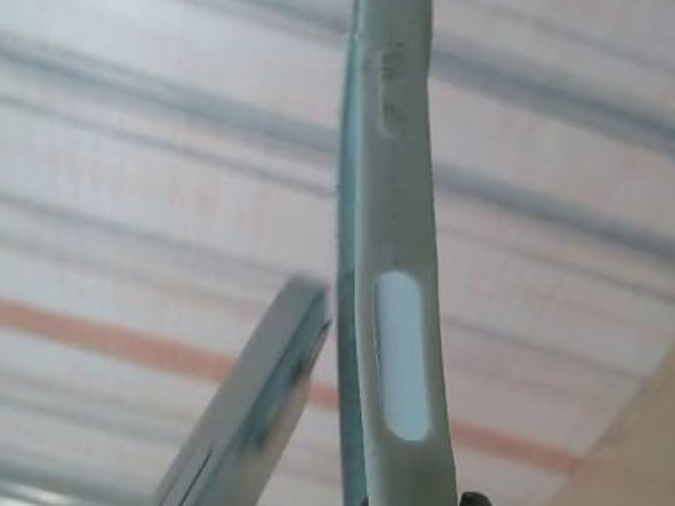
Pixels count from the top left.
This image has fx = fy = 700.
When you look at this photo, can you tell me which of the two, the spot at pixel (549,444) or the spot at pixel (227,157), is positioned farther away from the camera that took it? Reply in plain English. Answer: The spot at pixel (549,444) is the more distant one.
Tell me the distance from the viewpoint to the spot at pixel (285,280). Reply in plain English. Answer: It's about 575 millimeters away.
What's the depth to the spot at pixel (216,212)? Reply in plain English. Answer: It's about 546 millimeters away.
Give the depth of the spot at pixel (572,40) relative to the camera. Reply in plain English. Answer: Maybe 408 millimeters.
What is the distance between the camera and the spot at pixel (579,6)? Reply in plain English. Answer: That's 395 millimeters.
If you measured straight from the spot at pixel (285,280) to the spot at pixel (216,212) with a ruler, what would you get? Reply in plain English. Answer: 78 millimeters or so.
